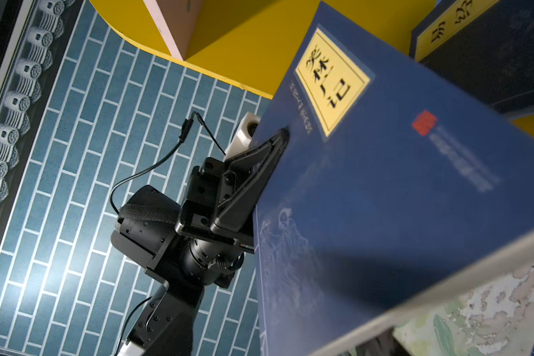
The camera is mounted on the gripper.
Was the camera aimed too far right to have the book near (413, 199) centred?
no
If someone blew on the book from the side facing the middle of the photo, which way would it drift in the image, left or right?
right
